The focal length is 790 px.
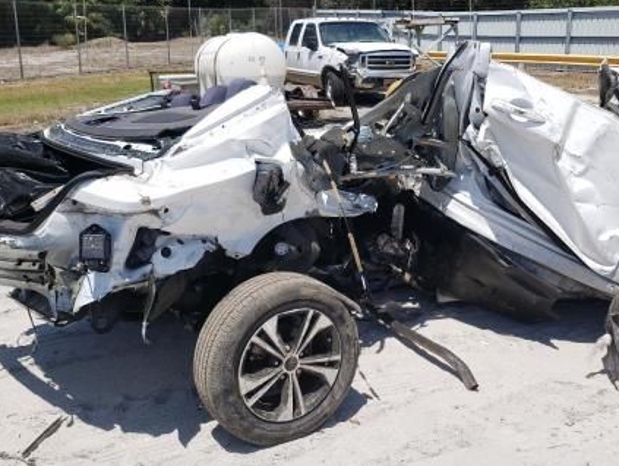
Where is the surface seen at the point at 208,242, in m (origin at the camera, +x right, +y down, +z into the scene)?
(-0.47, 0.04, 3.76)

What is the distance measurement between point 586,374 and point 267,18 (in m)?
35.9

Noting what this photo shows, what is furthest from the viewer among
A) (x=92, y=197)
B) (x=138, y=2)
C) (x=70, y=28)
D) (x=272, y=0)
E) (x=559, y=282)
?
(x=138, y=2)

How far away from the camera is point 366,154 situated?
4.50 meters

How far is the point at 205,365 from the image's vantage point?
355 cm

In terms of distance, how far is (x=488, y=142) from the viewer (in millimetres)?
4398

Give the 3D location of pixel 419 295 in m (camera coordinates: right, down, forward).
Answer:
(0.75, 0.43, 5.39)

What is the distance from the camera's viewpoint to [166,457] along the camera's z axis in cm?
369

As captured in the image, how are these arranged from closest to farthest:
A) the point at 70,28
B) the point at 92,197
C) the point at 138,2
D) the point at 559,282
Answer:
1. the point at 92,197
2. the point at 559,282
3. the point at 70,28
4. the point at 138,2

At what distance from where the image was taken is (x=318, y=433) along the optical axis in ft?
12.6

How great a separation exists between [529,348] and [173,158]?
93.7 inches

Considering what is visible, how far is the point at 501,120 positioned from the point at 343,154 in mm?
902

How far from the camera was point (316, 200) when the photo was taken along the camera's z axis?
13.6 feet

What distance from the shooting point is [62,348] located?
192 inches

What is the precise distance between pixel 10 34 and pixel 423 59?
1008 inches

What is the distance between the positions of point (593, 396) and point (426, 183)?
1529 mm

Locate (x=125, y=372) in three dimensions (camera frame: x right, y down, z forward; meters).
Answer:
(-1.02, 0.78, 4.52)

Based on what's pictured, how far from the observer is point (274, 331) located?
145 inches

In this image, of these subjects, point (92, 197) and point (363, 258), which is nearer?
point (92, 197)

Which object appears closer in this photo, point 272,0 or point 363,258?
point 363,258

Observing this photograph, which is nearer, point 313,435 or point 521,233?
point 313,435

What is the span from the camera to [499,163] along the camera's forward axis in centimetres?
438

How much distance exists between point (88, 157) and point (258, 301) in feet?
3.52
